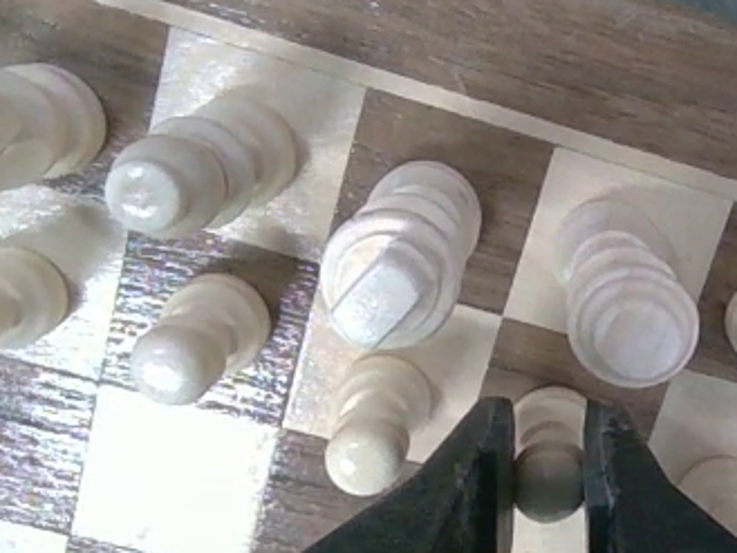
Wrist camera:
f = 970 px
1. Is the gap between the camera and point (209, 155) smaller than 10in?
yes
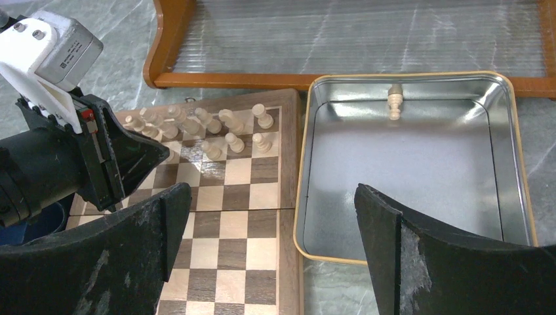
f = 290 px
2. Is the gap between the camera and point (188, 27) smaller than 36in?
yes
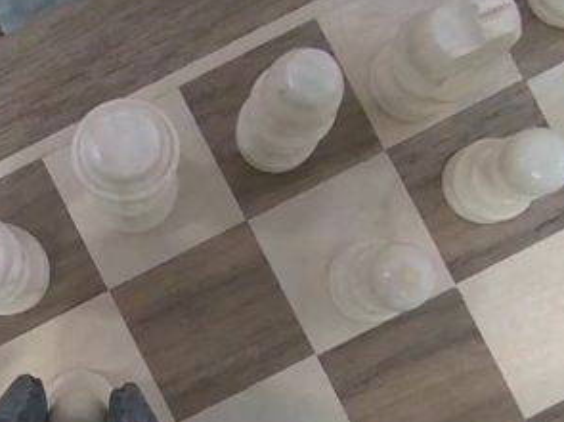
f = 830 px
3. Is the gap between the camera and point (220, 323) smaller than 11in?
yes
